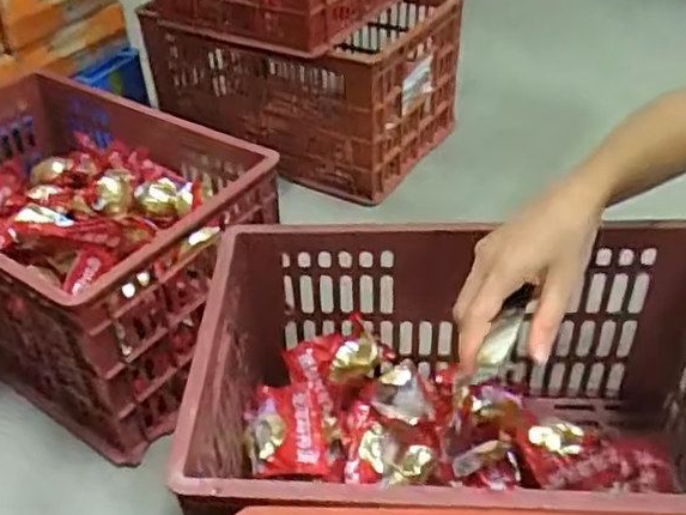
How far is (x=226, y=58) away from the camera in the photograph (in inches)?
47.24

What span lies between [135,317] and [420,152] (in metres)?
0.681

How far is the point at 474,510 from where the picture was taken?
49.0cm

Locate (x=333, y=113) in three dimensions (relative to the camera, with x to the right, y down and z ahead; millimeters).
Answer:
(-15, -217, 1122)

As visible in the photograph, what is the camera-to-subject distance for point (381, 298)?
0.768 m

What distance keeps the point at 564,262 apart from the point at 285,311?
0.350m

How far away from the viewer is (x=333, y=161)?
118.9cm

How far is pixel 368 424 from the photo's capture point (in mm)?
728

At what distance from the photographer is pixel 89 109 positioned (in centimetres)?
97.9

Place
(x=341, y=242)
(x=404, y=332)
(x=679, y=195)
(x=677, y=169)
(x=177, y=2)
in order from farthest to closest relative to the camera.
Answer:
(x=679, y=195) → (x=177, y=2) → (x=404, y=332) → (x=341, y=242) → (x=677, y=169)

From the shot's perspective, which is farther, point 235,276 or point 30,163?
point 30,163

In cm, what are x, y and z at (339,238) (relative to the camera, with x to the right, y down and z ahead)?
(-0.4, -1.8, 71.6)

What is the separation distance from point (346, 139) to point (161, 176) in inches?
12.73

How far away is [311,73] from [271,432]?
0.694 metres

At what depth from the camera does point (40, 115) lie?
1002mm

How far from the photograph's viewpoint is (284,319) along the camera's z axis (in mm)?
817

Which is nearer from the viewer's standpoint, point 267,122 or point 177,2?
point 177,2

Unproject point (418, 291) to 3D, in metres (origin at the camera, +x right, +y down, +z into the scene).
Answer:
(0.075, 0.034, 0.762)

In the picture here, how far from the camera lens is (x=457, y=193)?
1264 millimetres

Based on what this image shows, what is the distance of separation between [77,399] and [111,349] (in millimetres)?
108

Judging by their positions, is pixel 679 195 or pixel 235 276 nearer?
pixel 235 276

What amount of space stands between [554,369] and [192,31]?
0.723 metres

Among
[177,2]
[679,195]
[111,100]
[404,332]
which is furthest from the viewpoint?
[679,195]
